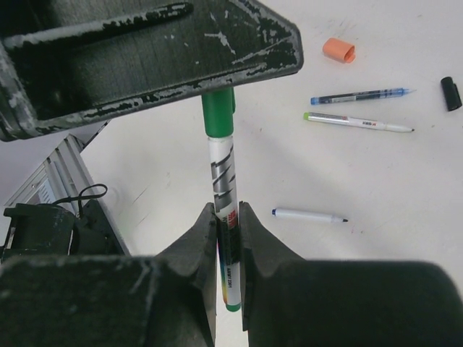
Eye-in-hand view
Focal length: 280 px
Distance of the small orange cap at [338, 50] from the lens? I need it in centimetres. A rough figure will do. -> Its depth is about 38 cm.
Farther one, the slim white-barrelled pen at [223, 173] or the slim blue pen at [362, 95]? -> The slim blue pen sits farther back.
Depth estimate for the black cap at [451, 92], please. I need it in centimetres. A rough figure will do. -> About 31 cm.
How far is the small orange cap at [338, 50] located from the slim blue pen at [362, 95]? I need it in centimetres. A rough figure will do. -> Looks like 8 cm.
